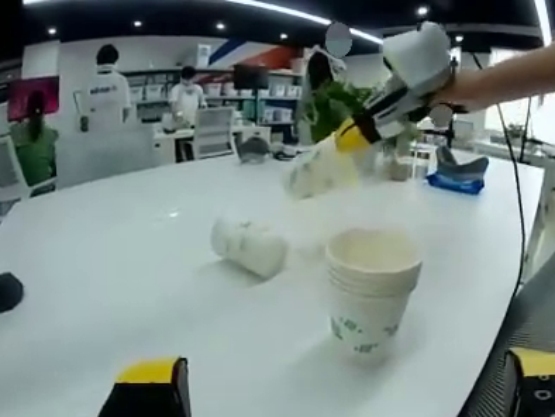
Question: What's the depth of the green plant at (x=335, y=107) in this frame, in centimetres? Format: JSON
Answer: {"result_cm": 81.4}

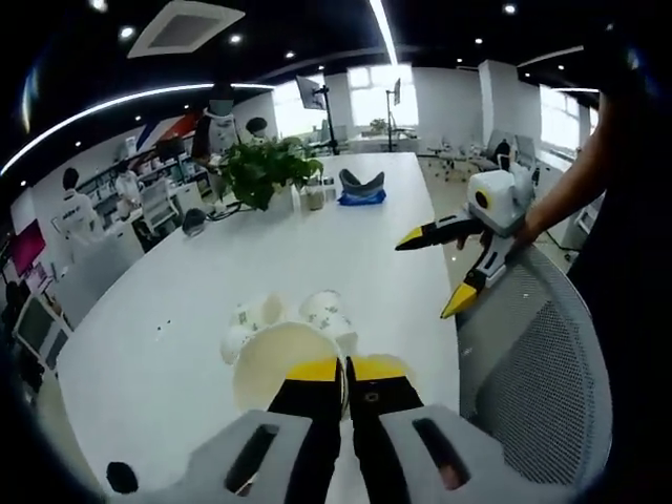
Question: What's the depth of the surface at (x=357, y=76) in this frame, in centimetres? Format: JSON
Answer: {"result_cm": 402.2}

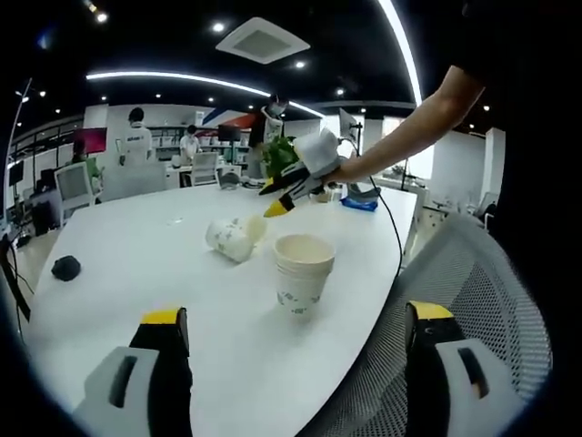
Question: What's the depth of the white table at (x=136, y=255) in this frame, in centimetres? Format: JSON
Answer: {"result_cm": 31.5}

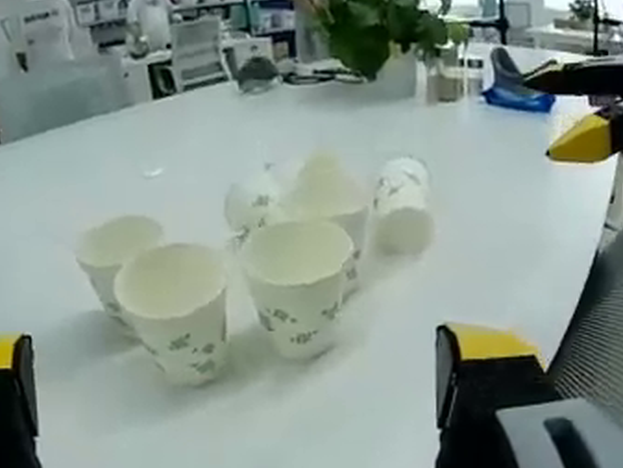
Question: What's the depth of the surface at (x=26, y=239) in this frame, in centimetres? Format: JSON
Answer: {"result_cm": 42.5}

